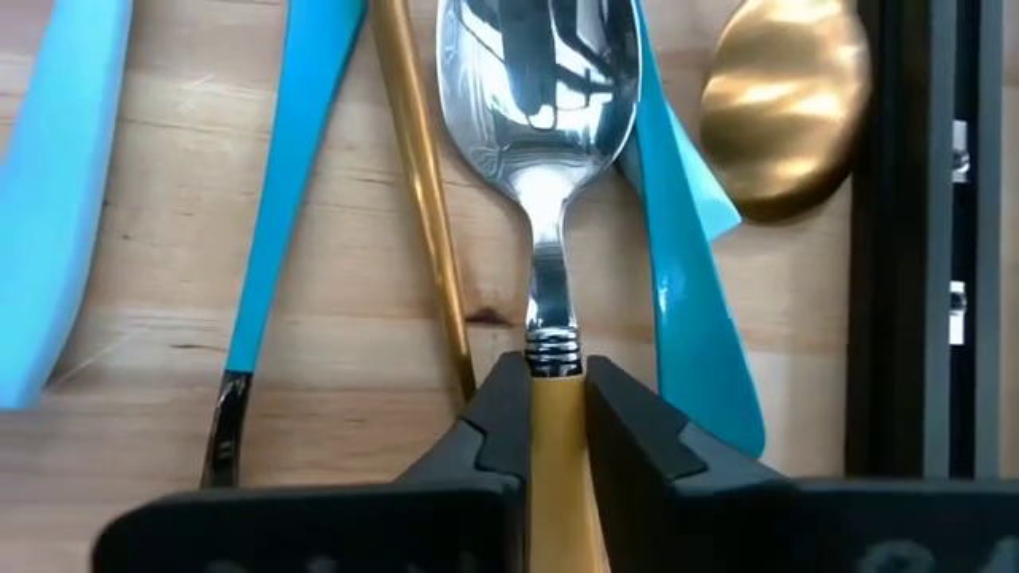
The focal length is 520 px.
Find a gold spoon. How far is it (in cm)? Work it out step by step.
Pixel: (790, 110)
Opposite edges: (699, 111), (866, 111)
Span in pixels = 866 - 699 = 167 px
Real span ~ 3.5 cm
Distance = focal length * real span / span in pixels = 520 * 3.5 / 167 = 10.9 cm
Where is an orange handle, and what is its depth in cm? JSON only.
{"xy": [559, 454], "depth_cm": 9.4}
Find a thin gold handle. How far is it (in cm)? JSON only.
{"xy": [424, 207], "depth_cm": 9.8}
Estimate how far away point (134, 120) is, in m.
0.093
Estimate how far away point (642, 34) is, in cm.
10.0
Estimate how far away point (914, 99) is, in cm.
10.5
